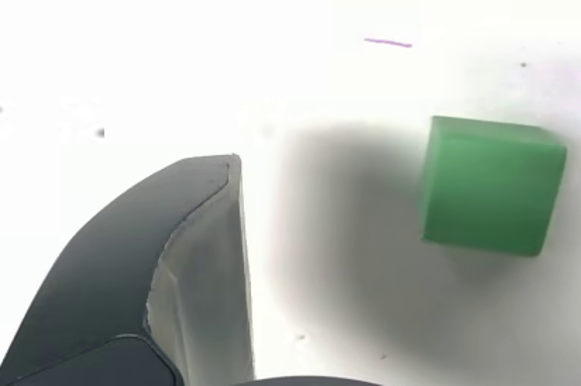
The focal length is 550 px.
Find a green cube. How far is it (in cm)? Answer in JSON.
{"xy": [490, 185], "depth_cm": 18.8}
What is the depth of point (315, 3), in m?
0.22
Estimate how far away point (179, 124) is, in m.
0.25
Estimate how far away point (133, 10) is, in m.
0.24
